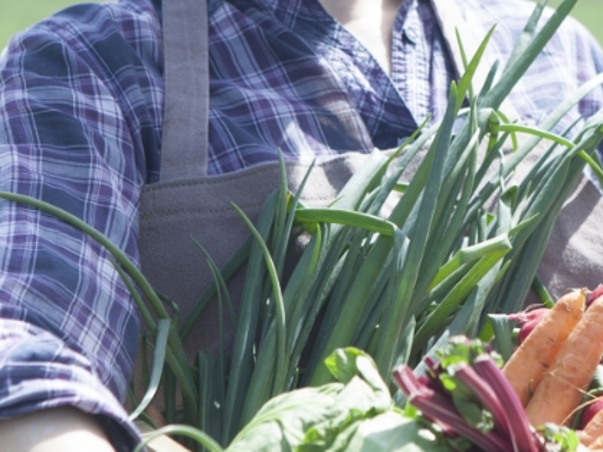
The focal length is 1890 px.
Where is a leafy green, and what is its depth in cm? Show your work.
Location: (333, 426)
Edges: (229, 446), (422, 423)
Size in the image = √((422 − 229)² + (446 − 423)²) = 194 px
Actual size ≈ 9.8 cm
Depth = focal length × actual size / size in the image = 1890 × 9.8 / 194 = 95.5 cm
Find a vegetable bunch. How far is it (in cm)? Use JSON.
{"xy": [471, 402], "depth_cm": 92.8}
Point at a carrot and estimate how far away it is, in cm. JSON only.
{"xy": [573, 366], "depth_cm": 106.2}
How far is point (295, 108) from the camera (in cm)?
124.0
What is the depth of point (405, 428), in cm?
94.3
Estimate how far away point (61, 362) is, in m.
0.98
